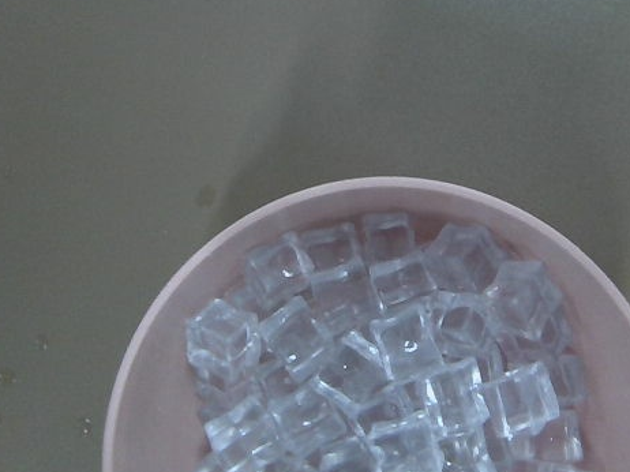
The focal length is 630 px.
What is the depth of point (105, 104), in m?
0.328
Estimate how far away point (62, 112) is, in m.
0.329
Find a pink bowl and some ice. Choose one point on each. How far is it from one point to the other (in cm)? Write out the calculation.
Pink bowl: at (153, 437), depth ≈ 25.0 cm
Ice: at (520, 397), depth ≈ 25.9 cm
Gap in the image plane ≈ 14.8 cm
Depth gap = 25.9 − 25.0 = 0.9 cm
Straight-line distance = √(gap in the image plane² + depth gap²) = √(14.8² + 0.9²) = 14.8 cm
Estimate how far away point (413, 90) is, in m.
0.324
